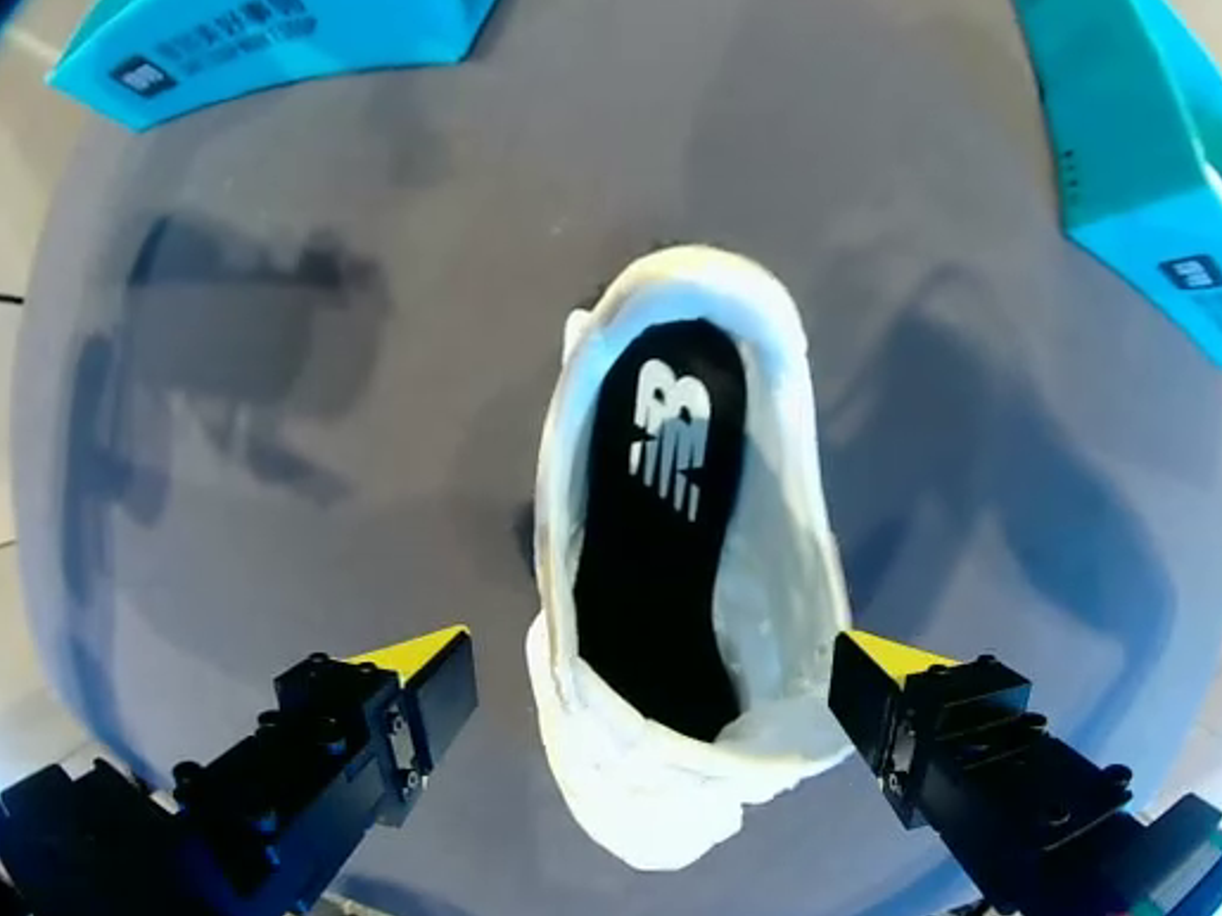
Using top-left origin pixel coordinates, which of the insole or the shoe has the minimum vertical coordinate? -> The insole.
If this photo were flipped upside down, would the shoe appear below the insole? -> No.
